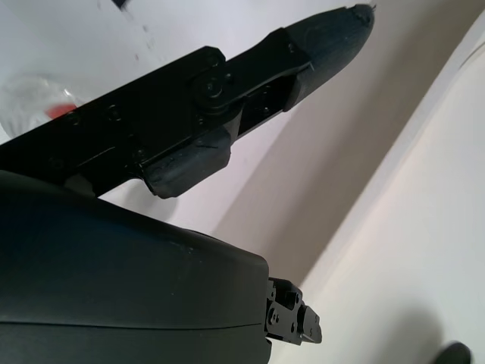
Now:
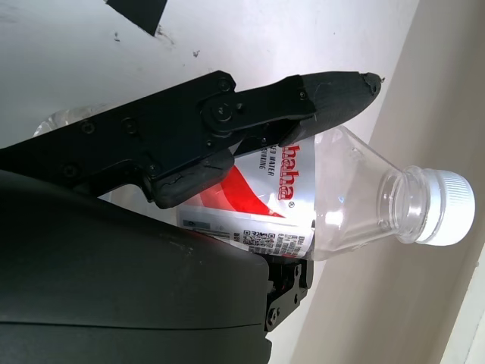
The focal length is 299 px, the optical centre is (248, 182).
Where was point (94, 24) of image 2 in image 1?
out of view
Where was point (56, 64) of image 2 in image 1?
[62, 11]
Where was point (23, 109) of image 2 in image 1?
[37, 29]
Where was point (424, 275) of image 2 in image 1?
[288, 250]
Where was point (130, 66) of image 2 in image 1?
[104, 26]
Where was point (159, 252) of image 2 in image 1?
on the gripper
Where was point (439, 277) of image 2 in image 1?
[298, 253]
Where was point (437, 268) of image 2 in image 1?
[299, 246]
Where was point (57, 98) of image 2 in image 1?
[57, 30]
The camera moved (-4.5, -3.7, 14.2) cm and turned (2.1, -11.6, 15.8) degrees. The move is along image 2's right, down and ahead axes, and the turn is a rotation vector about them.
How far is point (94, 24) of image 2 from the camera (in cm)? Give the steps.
Same point in image 1: out of view, so can't triangulate
Estimated depth ≈ 14.2 cm
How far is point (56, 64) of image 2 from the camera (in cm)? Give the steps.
Same point in image 1: (62, 11)
Lens distortion: small
Corrected for the turn = (62, 11) rotated by (-2.1, 11.6, -15.8) degrees = (107, 84)
Shift in x = 107 − 56 = 51 px
Pixels from centre = 107 − 248 = -141 px
Depth = (focal length × move right − pixels from centre × move ahead) ÷ shift = (299 × (-4.5) − (-141) × 14.2) ÷ 51 = (-1345.5 − (-2002.2)) ÷ 51 = 656.7 ÷ 51 = 12.9 cm
